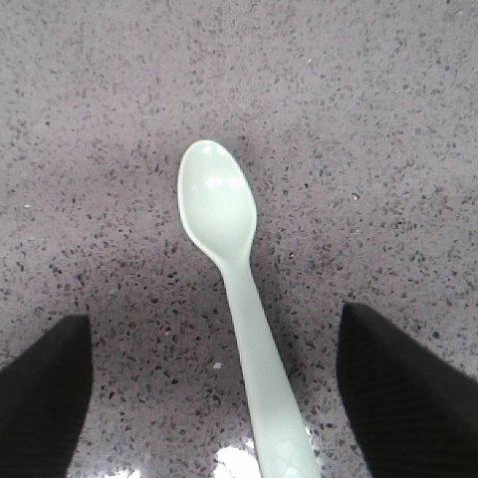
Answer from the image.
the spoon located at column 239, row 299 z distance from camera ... 0.22 m.
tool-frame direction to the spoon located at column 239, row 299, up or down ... Down.
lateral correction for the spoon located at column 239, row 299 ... Right.
